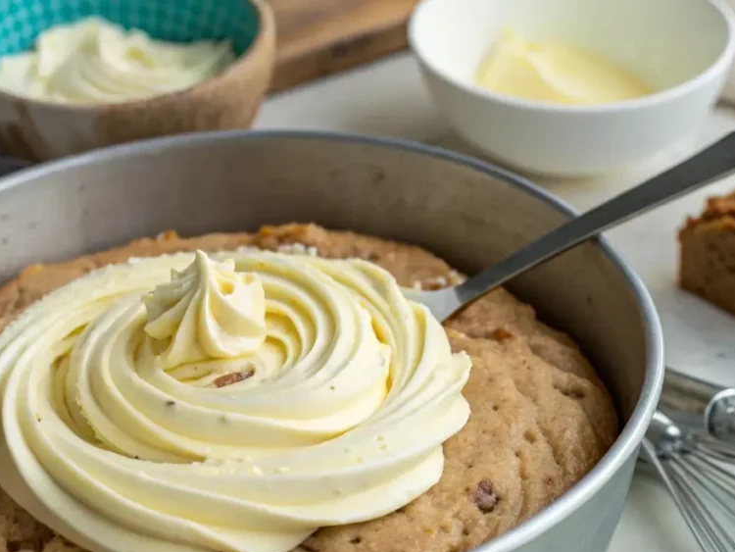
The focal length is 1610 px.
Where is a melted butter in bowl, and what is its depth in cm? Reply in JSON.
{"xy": [557, 74], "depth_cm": 63.0}
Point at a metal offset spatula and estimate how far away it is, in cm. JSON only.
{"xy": [602, 219], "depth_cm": 47.7}
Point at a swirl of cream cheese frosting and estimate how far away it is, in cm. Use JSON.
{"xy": [216, 405], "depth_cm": 43.0}
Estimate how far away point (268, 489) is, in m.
0.411
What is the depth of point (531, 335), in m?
0.490
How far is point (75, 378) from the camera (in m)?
0.446
